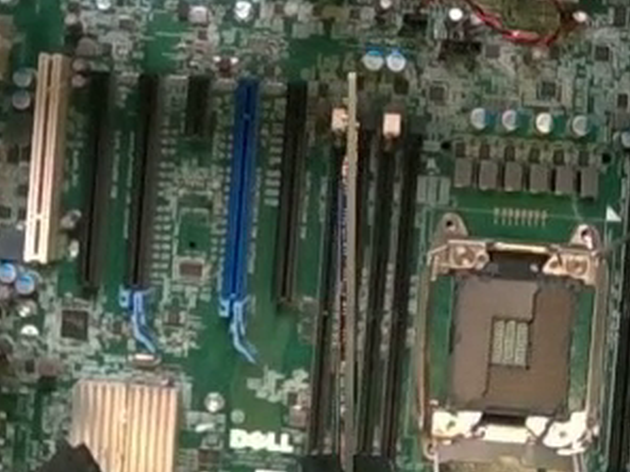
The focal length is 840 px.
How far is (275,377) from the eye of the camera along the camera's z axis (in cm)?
35.9

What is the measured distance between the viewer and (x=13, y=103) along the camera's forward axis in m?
0.342

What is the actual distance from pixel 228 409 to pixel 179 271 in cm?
6.2

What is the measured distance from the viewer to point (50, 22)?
1.137ft

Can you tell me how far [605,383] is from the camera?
360mm

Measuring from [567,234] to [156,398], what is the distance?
0.605ft

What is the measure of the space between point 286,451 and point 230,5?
19.1cm

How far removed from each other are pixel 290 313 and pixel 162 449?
0.254 ft

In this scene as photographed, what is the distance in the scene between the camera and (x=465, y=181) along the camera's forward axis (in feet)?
1.138

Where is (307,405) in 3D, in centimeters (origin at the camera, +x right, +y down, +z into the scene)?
(-0.4, 7.1, 36.0)

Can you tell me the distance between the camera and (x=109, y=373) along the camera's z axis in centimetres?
35.9

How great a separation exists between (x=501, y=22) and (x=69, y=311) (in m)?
0.219

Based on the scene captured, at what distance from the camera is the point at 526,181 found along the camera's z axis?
1.152 feet

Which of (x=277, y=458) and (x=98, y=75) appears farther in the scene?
(x=277, y=458)

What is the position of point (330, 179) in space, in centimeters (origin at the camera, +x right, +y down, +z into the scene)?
(0.6, -2.4, 35.1)

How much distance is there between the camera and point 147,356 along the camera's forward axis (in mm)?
356

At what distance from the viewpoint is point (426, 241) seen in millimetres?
355

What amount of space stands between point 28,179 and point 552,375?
235 mm

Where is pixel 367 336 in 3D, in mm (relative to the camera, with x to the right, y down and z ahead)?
(21, 42, 356)
